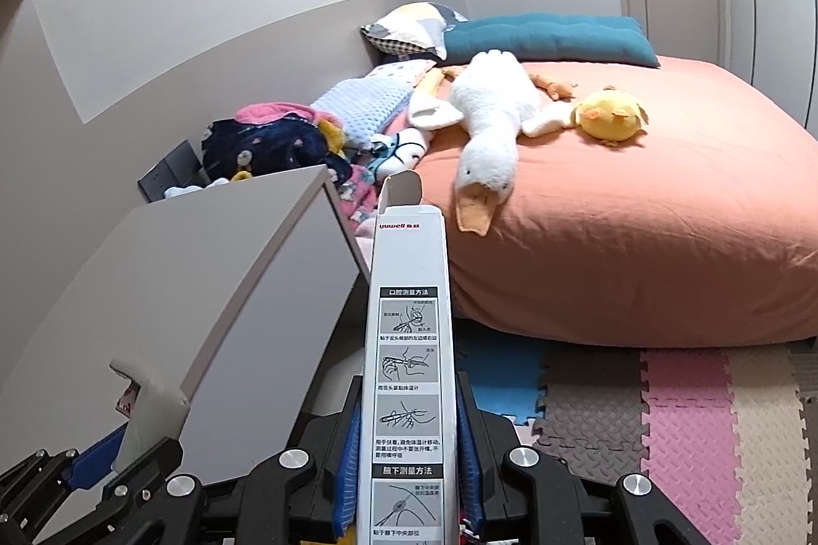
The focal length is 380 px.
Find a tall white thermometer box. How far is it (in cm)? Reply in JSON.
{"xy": [410, 433], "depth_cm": 9.5}
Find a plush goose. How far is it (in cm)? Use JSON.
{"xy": [490, 124], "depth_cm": 85.1}
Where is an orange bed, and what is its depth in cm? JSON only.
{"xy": [656, 222], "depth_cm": 67.7}
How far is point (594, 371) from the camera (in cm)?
93.1
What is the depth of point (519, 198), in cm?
78.2
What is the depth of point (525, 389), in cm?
96.1
